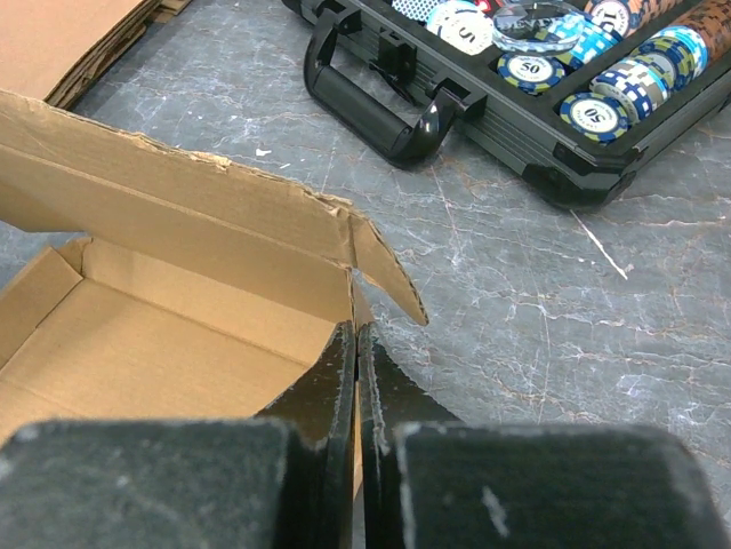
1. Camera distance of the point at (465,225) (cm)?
around 31.7 cm
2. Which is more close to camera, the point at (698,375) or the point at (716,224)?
the point at (698,375)
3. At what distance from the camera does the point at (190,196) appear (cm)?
around 14.7 cm
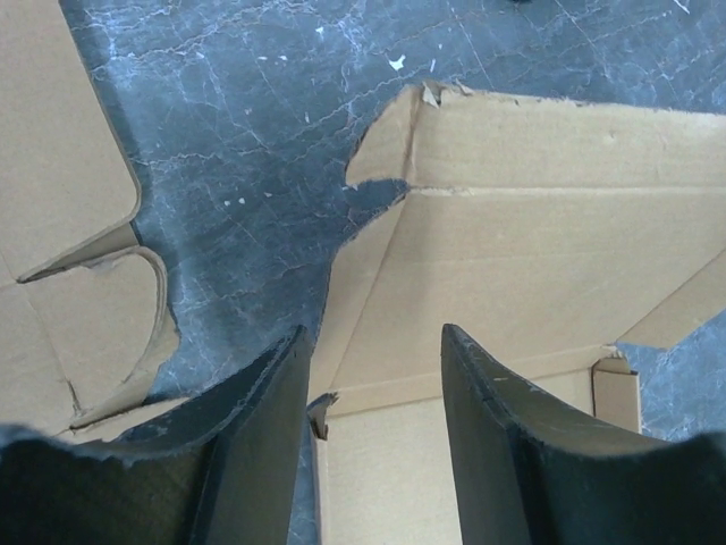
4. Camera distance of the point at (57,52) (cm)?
around 19.1 cm
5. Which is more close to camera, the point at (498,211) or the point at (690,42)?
the point at (498,211)
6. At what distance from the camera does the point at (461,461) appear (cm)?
around 10.8 cm
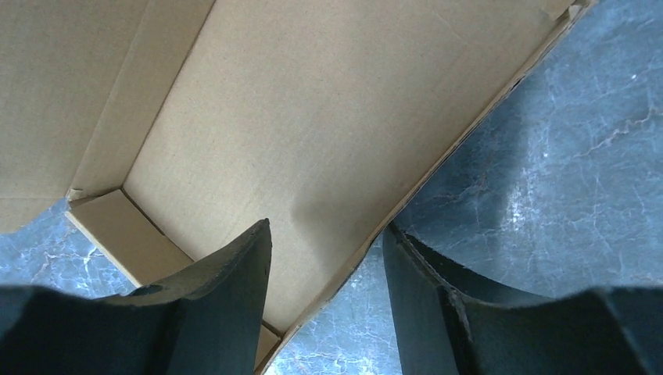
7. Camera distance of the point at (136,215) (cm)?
around 20.4 cm
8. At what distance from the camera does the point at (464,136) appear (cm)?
around 13.4 cm
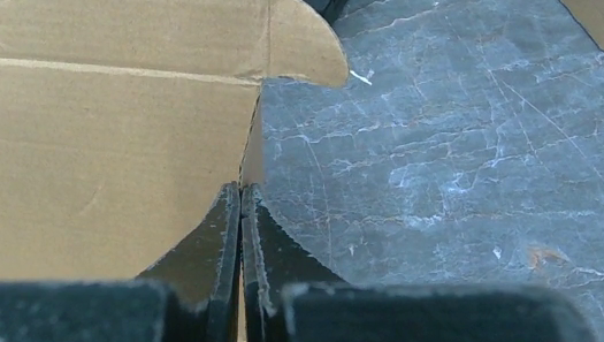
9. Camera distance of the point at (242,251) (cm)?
around 9.9 cm
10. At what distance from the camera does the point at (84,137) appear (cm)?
around 17.0 cm
